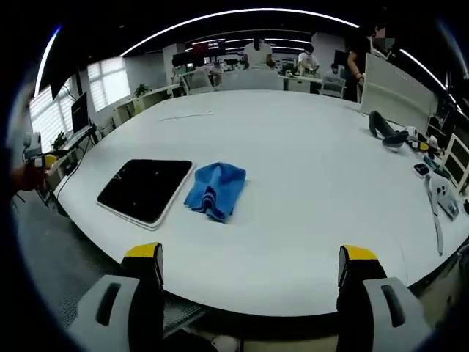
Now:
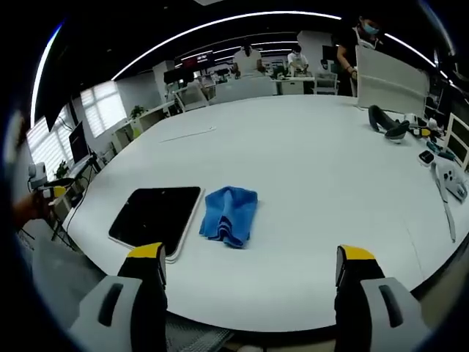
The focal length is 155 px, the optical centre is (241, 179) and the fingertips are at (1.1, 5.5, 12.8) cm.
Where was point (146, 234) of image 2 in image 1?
[133, 201]
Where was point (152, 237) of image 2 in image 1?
[139, 205]
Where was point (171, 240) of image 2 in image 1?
[155, 210]
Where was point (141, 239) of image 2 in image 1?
[128, 206]
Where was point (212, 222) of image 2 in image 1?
[197, 194]
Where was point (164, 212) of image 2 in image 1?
[153, 182]
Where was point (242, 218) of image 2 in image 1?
[228, 193]
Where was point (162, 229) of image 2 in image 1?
[148, 199]
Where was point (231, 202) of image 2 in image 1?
[219, 177]
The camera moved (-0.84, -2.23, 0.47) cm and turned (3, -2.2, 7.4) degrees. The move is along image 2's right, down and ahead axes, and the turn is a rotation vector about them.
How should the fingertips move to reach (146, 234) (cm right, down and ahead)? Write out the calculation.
Same point in image 1: (133, 201)
Lens distortion: too large to triangulate
Estimated depth ≈ 23.0 cm
Right of the camera ≈ -17.5 cm
Down from the camera ≈ 10.1 cm
Offset = (right, down, depth) - fingertips = (-17.5, 10.1, 23.0) - (1.1, 5.5, 12.8) = (-18.6, 4.6, 10.2) cm
Between the fingers? no
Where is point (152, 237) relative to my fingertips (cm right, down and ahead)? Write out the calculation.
Same point in image 1: (139, 205)
Lens distortion: too large to triangulate
Estimated depth ≈ 22.3 cm
Right of the camera ≈ -15.5 cm
Down from the camera ≈ 10.1 cm
Offset = (right, down, depth) - fingertips = (-15.5, 10.1, 22.3) - (1.1, 5.5, 12.8) = (-16.6, 4.6, 9.5) cm
Between the fingers? no
